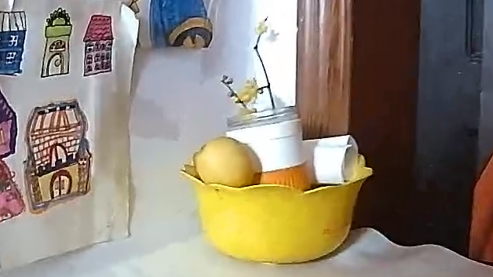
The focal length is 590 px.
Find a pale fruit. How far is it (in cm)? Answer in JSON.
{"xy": [227, 164], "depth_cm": 58.5}
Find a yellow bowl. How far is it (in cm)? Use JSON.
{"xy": [279, 224], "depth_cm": 60.3}
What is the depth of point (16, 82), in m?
0.501
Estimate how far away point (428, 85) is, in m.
0.899
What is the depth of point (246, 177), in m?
0.596
